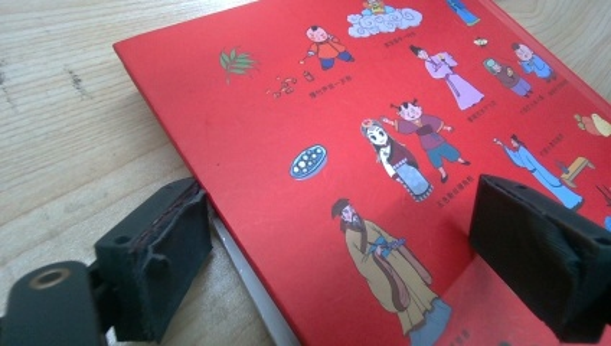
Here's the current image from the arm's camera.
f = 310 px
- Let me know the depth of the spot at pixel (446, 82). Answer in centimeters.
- 12.0 centimeters.
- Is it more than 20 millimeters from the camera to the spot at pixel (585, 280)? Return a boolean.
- True
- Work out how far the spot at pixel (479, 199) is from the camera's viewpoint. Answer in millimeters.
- Estimated at 85 millimeters.
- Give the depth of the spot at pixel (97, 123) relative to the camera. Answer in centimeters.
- The depth is 11.4 centimeters.
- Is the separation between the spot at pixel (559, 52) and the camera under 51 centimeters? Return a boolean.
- True
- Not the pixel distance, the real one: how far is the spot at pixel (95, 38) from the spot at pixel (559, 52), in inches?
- 10.8 inches
